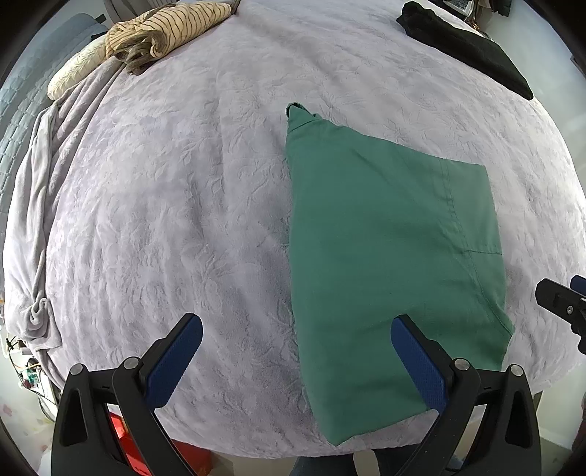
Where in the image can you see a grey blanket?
(33, 219)

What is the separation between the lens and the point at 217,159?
0.937ft

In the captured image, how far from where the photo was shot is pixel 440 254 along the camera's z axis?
0.184 meters

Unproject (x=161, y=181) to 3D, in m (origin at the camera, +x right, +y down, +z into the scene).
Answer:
(-0.199, -0.102, 0.287)

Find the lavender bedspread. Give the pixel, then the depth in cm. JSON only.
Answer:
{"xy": [182, 204], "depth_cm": 27.2}

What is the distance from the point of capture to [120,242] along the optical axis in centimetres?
26.9

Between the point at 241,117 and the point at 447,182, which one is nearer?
the point at 447,182

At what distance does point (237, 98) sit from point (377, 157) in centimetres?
26.9

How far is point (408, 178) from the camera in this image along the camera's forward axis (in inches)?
8.10

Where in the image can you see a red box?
(124, 435)

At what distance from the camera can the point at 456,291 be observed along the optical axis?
0.172m

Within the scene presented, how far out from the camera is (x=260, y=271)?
0.238 metres

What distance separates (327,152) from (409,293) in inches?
6.36

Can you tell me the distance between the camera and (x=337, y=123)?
28.4 cm

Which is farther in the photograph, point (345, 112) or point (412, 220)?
point (345, 112)

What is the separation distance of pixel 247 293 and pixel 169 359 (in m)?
0.163

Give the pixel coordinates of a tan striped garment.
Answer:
[164, 29]

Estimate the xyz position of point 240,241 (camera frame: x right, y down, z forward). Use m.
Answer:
(-0.060, -0.008, 0.251)

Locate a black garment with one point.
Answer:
(465, 44)

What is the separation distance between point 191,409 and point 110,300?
7.72 inches

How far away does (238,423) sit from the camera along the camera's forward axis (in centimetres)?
19.5

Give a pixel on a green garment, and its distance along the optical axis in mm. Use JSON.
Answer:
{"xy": [388, 256], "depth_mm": 187}
